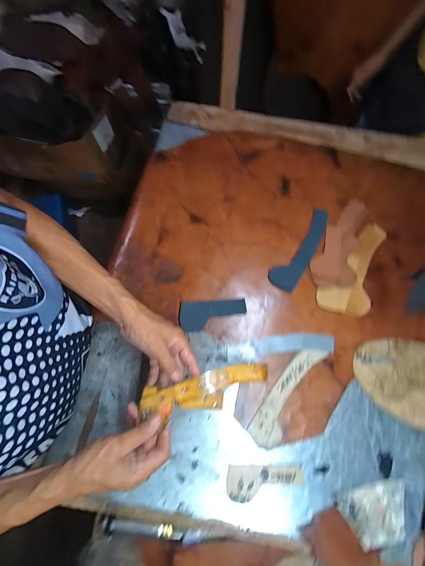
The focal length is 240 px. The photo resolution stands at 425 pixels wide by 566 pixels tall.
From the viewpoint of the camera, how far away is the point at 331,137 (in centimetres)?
58.9

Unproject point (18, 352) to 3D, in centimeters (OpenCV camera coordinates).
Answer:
(-21.4, 7.7, 26.9)

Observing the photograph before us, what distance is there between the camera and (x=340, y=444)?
420 mm

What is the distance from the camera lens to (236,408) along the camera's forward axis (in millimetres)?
423

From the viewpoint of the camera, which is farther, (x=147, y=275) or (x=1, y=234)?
(x=147, y=275)

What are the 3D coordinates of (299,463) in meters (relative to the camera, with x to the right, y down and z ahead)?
(0.145, 0.302, 0.407)

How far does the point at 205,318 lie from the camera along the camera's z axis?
47.0cm

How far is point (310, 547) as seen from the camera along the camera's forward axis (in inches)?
14.82

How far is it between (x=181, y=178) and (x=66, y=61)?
134.6 cm

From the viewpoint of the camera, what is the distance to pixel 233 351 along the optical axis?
1.492 ft

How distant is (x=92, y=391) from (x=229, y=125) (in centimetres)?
65.1

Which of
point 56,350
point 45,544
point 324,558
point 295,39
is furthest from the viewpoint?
point 45,544

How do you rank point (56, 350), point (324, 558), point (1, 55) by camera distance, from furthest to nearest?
point (1, 55), point (324, 558), point (56, 350)

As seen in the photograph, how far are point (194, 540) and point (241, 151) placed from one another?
2.439 feet

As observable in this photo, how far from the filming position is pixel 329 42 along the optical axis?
36.69 inches

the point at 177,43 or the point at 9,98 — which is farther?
the point at 9,98

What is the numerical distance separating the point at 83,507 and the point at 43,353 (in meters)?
0.259

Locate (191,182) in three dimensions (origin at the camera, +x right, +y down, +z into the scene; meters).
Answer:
(-0.048, -0.233, 0.564)

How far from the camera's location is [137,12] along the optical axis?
111.6 cm

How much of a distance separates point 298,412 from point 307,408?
0.057 ft

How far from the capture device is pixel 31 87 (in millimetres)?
1306

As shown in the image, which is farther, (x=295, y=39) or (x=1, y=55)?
(x=1, y=55)

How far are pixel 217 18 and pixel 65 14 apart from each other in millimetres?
836
